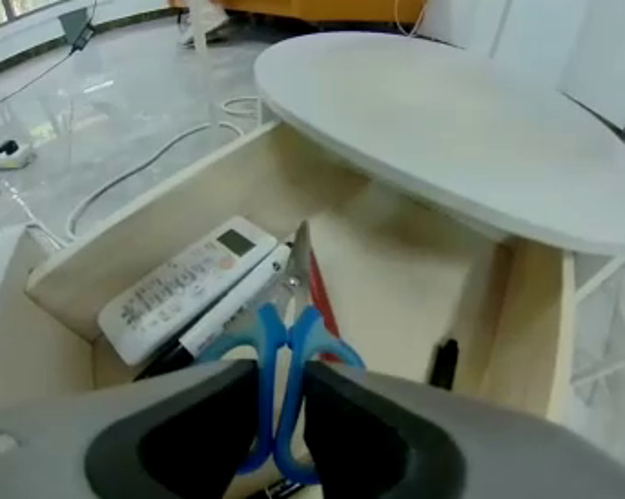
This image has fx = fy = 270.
Estimate the extra distance from the camera to the drawer seen at x=465, y=235 compared with pixel x=443, y=195. (in centimeters) Tell me briefly. It may not be in the frame, in which case answer "absent".
Approximately 12.7cm.
Can you tell me which is farther away, pixel x=317, y=183 or pixel x=155, y=126? Answer in a sentence.
It's pixel x=155, y=126.
Camera-to-pixel x=234, y=175 range? (in centimeters) Tell me briefly.
Maybe 19.6cm.
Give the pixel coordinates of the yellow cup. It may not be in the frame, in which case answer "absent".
absent
